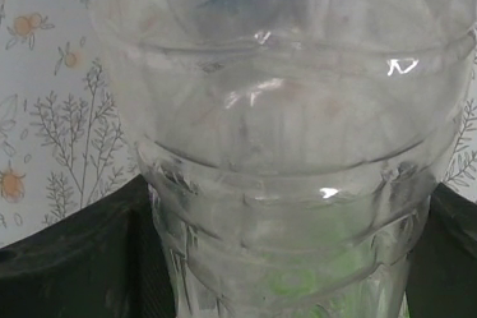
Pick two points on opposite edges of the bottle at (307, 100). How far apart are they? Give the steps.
Physical span ≈ 20.5 cm
Edge pixels: (116, 100), (463, 100)
Apparent span = 463 - 116 = 347 px
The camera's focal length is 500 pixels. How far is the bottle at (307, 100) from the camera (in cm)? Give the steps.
Distance = focal length * physical span / apparent span = 500 * 20.5 / 347 = 29.5 cm
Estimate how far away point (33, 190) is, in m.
0.320
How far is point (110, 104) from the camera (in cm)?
31.5
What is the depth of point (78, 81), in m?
0.319
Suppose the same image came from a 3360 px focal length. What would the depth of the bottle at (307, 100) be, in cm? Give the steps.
Distance = focal length * physical span / apparent span = 3360 * 20.5 / 347 = 198.5 cm
